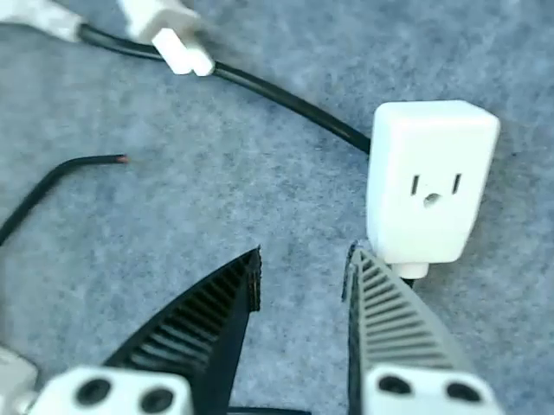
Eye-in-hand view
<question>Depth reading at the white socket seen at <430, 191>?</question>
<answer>11.4 cm</answer>
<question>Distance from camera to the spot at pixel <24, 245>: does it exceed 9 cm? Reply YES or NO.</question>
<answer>YES</answer>
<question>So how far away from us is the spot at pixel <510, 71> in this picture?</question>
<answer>11.6 cm</answer>
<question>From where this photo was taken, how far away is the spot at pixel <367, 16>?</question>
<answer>11.9 cm</answer>
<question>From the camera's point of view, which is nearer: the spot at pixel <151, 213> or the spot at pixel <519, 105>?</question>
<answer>The spot at pixel <519, 105></answer>
